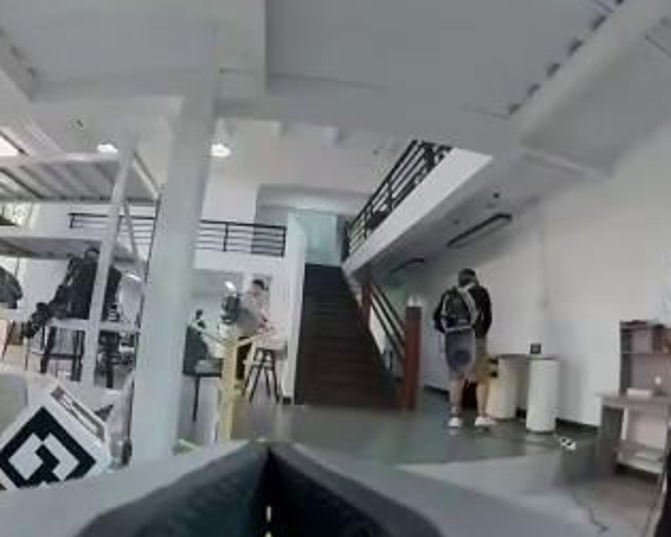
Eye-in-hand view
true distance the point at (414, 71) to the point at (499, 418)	3.81 meters
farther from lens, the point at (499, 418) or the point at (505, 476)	The point at (499, 418)
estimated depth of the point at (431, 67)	2.21 meters
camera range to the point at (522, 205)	4.22 meters
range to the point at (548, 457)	2.20 meters
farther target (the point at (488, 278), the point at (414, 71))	The point at (488, 278)
